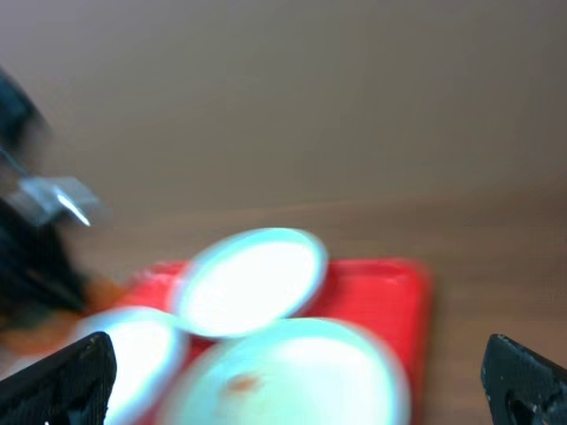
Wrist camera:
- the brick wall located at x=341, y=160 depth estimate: Not in view.
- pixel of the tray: x=397, y=296
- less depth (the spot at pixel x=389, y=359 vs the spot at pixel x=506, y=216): The spot at pixel x=389, y=359.
